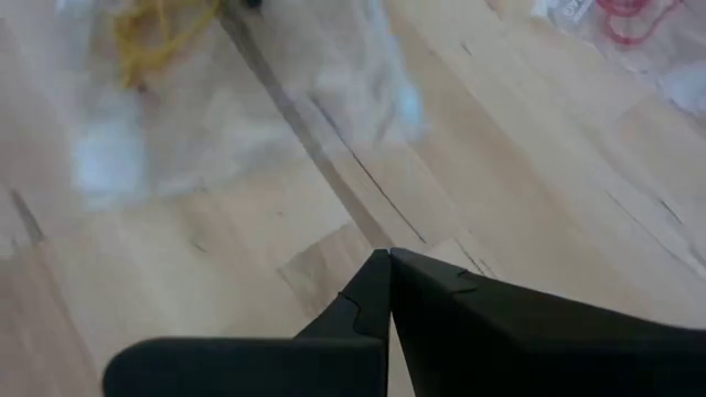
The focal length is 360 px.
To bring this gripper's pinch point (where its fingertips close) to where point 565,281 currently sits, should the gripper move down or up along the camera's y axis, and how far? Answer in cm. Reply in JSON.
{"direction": "down", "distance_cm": 1.9}

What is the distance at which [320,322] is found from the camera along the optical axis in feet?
0.213

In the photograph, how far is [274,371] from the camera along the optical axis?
36mm

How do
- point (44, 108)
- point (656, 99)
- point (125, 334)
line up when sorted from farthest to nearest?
point (656, 99), point (44, 108), point (125, 334)

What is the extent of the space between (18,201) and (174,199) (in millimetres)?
68

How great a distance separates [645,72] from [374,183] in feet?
0.548

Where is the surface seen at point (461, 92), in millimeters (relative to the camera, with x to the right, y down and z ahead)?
(56, -57, 186)

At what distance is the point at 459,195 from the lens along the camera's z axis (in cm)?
17.1

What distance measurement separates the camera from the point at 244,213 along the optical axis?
162 mm

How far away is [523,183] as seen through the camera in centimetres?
17.5

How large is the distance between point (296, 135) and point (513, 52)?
0.127 metres

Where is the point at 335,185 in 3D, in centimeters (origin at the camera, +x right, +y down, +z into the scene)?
(-0.9, -0.7, 16.8)

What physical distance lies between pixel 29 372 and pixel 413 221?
0.168 meters

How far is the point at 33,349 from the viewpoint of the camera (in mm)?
142

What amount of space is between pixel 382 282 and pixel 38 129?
184 mm

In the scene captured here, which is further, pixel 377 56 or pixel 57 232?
pixel 377 56

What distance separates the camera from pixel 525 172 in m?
0.176

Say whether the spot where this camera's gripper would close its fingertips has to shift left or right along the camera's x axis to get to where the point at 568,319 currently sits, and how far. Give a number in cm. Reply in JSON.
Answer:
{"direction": "right", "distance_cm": 2.0}

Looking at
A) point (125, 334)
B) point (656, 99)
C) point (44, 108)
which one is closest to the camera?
point (125, 334)

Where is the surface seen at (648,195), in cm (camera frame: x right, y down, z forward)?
(14.7, -0.2, 17.7)

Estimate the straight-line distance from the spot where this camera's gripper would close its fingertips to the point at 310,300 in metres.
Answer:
0.059

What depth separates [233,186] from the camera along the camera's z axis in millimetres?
165

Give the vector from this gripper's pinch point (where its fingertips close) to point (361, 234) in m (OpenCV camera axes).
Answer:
(-0.008, -0.003, 0.054)

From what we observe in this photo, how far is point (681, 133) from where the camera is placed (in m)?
0.187

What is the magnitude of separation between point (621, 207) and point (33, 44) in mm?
303

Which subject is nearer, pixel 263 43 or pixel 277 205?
pixel 277 205
